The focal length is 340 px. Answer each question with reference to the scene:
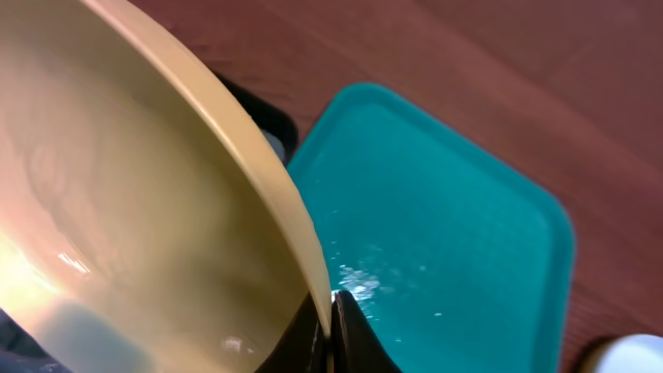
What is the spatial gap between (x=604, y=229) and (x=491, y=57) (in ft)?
0.862

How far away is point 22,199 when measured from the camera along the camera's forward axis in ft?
0.429

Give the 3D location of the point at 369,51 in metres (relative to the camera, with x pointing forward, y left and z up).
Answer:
(0.401, -0.049, 0.160)

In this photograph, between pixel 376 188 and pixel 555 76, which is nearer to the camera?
pixel 376 188

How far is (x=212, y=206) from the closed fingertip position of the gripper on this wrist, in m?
0.045

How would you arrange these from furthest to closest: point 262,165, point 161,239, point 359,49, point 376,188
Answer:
point 359,49, point 376,188, point 161,239, point 262,165

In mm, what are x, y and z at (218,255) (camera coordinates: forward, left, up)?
(107, 35, -22)

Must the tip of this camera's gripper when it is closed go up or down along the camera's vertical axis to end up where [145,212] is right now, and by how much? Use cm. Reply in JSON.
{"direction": "up", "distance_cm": 2.6}

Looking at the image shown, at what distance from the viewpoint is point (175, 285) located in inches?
4.65

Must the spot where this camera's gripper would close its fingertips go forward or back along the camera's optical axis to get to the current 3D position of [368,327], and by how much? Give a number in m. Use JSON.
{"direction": "back", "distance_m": 0.025}

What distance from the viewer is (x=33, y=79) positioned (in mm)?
105

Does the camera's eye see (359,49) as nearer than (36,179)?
No

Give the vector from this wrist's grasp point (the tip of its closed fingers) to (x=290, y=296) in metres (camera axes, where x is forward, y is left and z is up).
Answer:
(0.007, 0.011, 0.001)

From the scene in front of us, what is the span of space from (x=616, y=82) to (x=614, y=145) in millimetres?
94

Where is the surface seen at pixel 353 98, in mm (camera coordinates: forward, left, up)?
(356, -27, 91)

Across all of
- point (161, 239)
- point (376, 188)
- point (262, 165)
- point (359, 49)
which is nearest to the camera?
point (262, 165)

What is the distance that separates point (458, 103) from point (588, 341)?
291mm

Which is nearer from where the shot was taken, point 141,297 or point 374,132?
point 141,297

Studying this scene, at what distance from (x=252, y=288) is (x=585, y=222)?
446 millimetres

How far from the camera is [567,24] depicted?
15.94 inches

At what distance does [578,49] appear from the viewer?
420mm

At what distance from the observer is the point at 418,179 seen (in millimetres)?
350

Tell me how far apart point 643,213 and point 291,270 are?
54.2 centimetres

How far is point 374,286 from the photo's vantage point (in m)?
0.295

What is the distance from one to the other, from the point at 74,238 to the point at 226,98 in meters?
0.097

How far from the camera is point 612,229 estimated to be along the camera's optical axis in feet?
1.344

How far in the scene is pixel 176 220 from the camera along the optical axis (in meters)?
0.108
